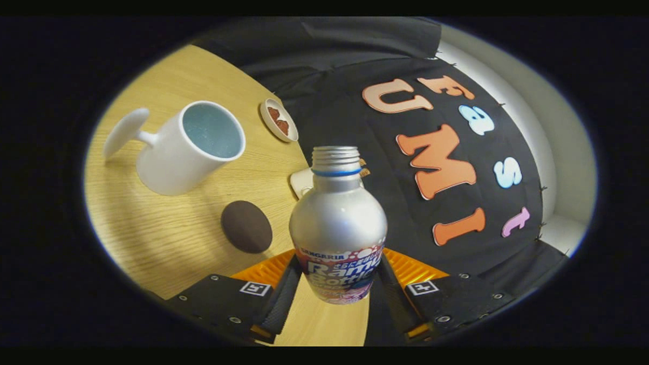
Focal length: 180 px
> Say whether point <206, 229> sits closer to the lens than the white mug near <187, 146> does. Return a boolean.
false
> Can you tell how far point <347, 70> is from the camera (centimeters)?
71 centimeters from the camera.
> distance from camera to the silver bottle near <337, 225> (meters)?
Its depth is about 0.09 meters.
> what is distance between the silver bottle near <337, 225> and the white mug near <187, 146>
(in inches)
Roughly 5 inches.
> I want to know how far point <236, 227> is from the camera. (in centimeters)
Maybe 22 centimeters.
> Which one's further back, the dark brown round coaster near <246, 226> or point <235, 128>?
The dark brown round coaster near <246, 226>, I'd say.
